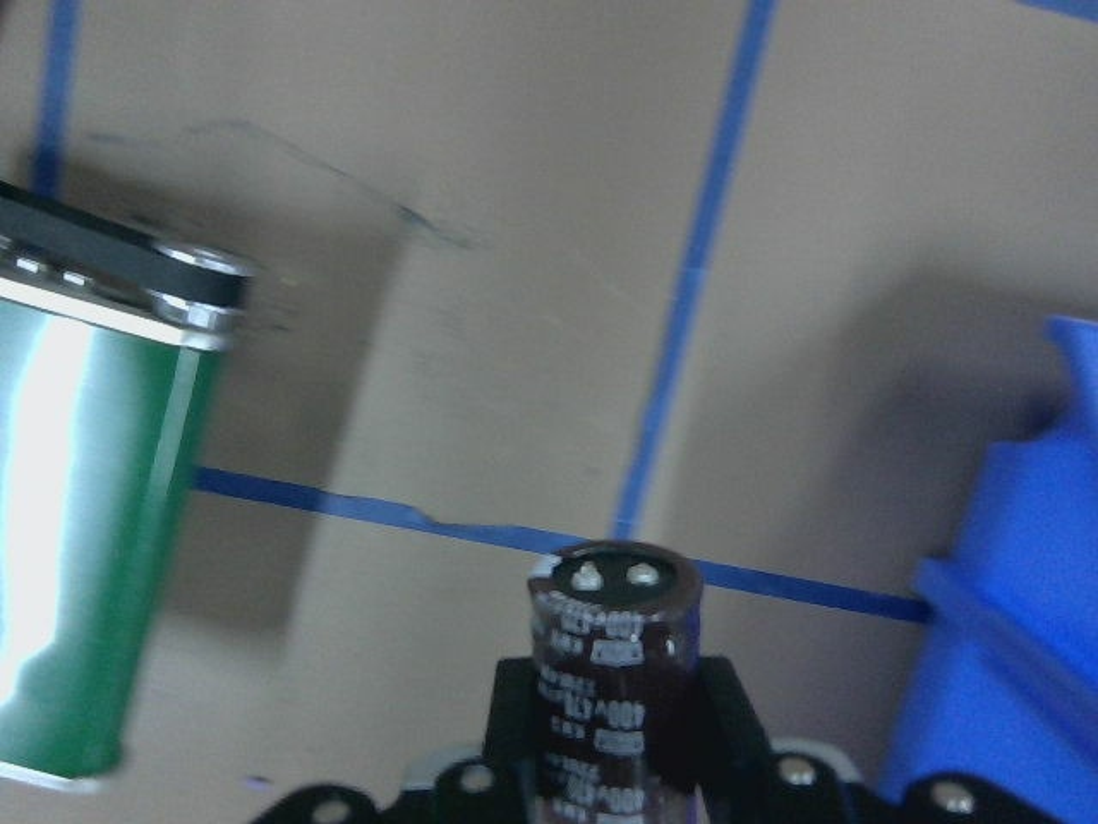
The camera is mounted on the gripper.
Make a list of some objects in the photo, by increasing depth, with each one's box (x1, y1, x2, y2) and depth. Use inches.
- green metal canister: [0, 184, 247, 779], 9.1 in
- blue plastic bin: [880, 318, 1098, 824], 12.5 in

